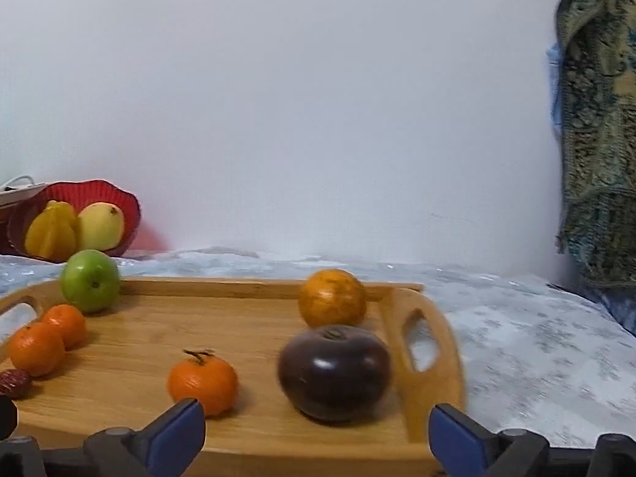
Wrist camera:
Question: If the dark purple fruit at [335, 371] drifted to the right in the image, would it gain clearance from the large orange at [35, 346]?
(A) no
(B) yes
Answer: B

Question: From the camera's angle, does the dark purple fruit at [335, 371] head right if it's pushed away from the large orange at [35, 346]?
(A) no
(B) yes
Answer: B

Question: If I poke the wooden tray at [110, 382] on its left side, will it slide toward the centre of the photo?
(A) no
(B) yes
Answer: B

